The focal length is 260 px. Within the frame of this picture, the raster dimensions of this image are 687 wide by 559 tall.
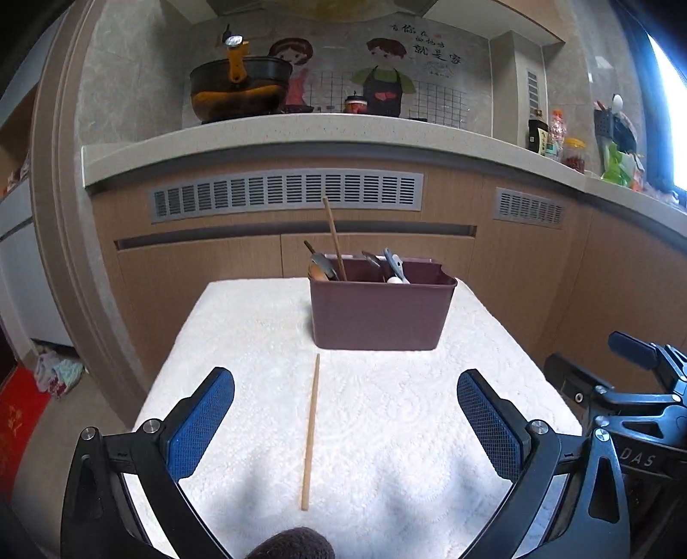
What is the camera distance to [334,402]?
27.7 centimetres

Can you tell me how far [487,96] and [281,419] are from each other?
1397 mm

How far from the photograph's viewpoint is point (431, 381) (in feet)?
1.00

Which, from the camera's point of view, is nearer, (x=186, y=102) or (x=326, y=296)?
(x=326, y=296)

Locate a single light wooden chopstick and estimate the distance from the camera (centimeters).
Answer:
(310, 432), 23.9 centimeters

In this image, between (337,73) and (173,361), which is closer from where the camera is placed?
(173,361)

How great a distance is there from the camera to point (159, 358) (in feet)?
2.06

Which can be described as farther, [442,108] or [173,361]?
[442,108]

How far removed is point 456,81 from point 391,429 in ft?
4.22

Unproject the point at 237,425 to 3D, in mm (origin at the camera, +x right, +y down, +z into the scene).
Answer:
(-113, 142, 237)

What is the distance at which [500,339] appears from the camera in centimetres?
37.4

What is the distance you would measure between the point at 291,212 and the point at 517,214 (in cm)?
54.4

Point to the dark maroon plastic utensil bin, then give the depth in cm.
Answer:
[378, 314], 32.6 cm

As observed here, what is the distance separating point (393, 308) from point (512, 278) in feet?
1.68

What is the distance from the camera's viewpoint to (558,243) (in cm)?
59.3

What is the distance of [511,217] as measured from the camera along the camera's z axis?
0.55 metres

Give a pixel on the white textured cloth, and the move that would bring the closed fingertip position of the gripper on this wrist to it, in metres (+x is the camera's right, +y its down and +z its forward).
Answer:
(258,327), offset (-0.134, 0.022, 0.264)

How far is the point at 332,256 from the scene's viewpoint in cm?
38.3

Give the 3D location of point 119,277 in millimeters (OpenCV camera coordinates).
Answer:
(-583, -36, 500)

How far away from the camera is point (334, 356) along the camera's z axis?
34.5 centimetres
